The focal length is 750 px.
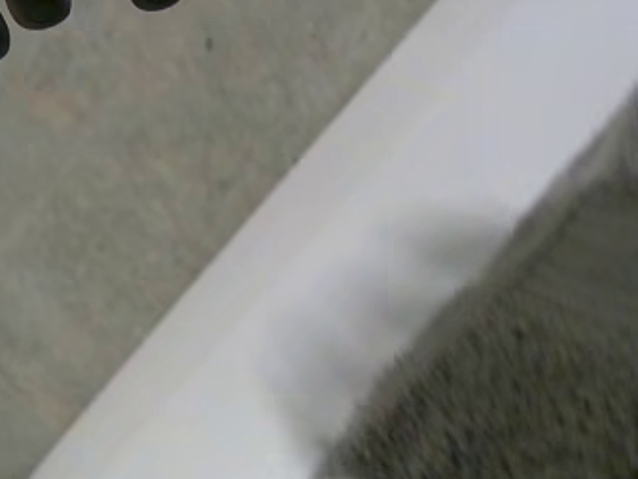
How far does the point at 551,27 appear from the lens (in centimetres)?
29.9

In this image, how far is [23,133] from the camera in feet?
1.596

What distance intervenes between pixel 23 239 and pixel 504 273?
15.52 inches

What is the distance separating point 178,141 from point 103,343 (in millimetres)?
155

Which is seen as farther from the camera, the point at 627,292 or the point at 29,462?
the point at 29,462

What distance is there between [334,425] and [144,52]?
0.355 m

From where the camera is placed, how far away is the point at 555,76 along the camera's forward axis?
0.263 m

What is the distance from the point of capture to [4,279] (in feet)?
1.645

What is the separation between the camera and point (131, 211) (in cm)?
51.3

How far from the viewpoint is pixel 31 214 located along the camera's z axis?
0.497 meters

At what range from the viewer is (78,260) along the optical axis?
511 mm

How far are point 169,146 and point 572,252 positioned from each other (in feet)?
1.239

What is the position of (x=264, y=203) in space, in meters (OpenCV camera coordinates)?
(-0.040, -0.026, 0.529)

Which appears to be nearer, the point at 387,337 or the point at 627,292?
the point at 627,292

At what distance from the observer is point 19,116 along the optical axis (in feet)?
1.588

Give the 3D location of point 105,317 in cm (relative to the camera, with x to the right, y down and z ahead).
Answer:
(-15.3, 5.6, 52.2)

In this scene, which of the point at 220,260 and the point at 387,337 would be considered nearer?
the point at 387,337

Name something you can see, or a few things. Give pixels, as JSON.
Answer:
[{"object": "towel", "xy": [570, 470]}]
